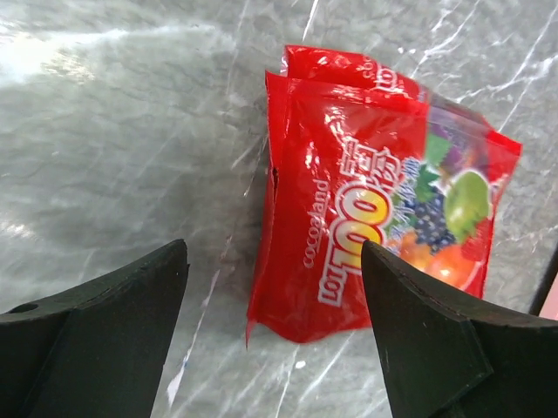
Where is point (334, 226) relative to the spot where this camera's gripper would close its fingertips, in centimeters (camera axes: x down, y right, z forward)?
(-0.9, 2.8, 1.3)

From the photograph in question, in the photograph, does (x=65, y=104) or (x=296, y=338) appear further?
(x=296, y=338)

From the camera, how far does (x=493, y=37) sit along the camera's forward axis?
0.263m

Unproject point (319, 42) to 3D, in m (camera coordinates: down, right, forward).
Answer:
(-0.095, 0.019, 0.197)

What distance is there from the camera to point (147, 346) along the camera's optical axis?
0.107m

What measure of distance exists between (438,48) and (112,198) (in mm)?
233

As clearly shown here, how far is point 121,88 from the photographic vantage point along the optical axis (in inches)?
6.16

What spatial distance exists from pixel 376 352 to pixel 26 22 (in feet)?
0.985

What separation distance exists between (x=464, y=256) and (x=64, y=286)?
20.8 centimetres

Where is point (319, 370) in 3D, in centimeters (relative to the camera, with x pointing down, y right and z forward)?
(12.2, 2.5, 25.5)

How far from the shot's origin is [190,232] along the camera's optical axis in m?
0.186

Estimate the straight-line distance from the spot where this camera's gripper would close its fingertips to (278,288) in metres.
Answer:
0.031

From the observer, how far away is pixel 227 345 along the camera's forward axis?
0.699 feet

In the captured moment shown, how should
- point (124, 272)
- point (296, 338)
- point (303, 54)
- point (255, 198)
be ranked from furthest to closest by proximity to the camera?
1. point (255, 198)
2. point (296, 338)
3. point (303, 54)
4. point (124, 272)

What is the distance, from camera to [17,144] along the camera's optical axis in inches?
5.64

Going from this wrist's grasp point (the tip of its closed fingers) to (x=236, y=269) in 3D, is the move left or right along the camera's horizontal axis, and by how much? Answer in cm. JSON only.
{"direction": "left", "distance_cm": 2.4}

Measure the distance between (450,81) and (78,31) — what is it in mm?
237

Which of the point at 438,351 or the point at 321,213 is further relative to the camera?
the point at 321,213

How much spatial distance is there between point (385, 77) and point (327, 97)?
32 millimetres

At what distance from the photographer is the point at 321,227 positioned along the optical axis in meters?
0.162

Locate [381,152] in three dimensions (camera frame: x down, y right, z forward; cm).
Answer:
(-2.6, 4.5, 16.1)

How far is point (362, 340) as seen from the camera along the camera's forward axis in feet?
0.885

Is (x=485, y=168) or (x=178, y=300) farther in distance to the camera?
(x=485, y=168)

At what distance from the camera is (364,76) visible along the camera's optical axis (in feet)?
0.523

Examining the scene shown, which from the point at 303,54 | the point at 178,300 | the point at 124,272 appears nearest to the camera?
the point at 124,272

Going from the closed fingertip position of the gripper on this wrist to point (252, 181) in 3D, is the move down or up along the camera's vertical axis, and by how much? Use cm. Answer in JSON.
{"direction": "up", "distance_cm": 3.3}

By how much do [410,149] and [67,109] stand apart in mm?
157
